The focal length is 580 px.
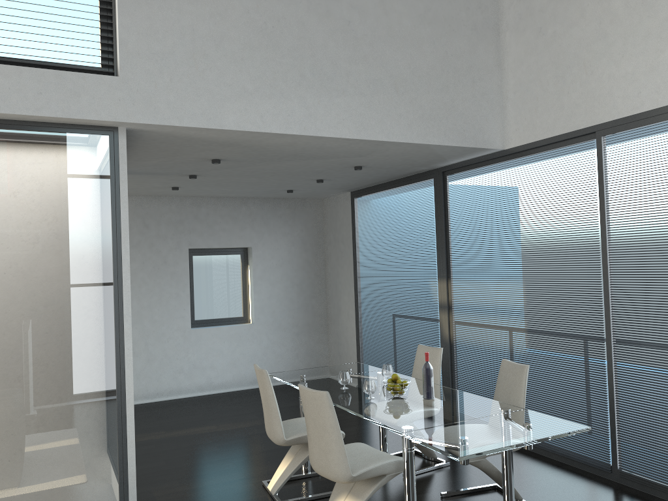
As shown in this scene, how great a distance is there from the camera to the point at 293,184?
7039 mm

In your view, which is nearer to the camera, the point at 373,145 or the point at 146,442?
the point at 373,145

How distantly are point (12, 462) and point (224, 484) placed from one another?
1592 mm

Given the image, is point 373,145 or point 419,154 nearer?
point 373,145

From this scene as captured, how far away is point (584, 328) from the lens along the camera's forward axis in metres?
4.57

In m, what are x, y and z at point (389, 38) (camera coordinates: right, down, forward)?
(0.46, -1.76, 4.78)

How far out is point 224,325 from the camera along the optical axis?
8.24 m

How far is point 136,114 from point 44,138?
23.7 inches

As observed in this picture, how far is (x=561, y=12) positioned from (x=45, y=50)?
3.89 metres

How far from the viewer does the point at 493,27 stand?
530 cm

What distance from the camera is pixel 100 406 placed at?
384 centimetres

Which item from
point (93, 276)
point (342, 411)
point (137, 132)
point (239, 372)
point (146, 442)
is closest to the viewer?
point (93, 276)

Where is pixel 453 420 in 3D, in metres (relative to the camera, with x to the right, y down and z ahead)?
(0.72, 1.03, 3.50)

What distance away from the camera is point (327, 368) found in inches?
214

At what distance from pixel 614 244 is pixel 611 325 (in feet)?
2.01

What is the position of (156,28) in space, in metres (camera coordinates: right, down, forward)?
(-1.21, -1.51, 3.94)

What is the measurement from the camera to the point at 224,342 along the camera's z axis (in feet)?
26.3

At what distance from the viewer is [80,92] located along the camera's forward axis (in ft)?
12.2

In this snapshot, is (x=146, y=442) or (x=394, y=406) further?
(x=146, y=442)

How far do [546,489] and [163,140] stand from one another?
3.86m

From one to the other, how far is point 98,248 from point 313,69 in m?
2.07

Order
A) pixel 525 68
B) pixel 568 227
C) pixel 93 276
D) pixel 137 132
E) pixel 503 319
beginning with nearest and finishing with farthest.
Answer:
pixel 93 276 < pixel 137 132 < pixel 568 227 < pixel 525 68 < pixel 503 319

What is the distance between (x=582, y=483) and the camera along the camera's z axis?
14.2ft
